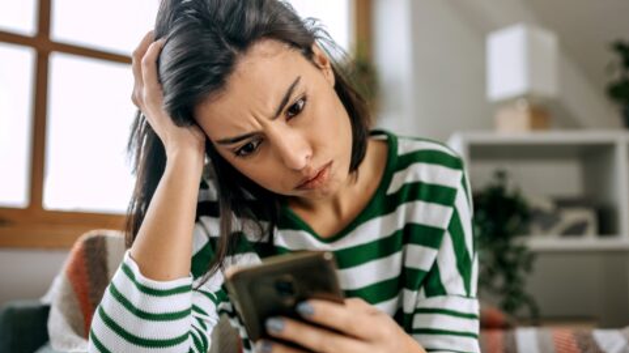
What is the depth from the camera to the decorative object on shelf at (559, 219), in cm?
207.6
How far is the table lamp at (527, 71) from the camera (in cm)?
209.4
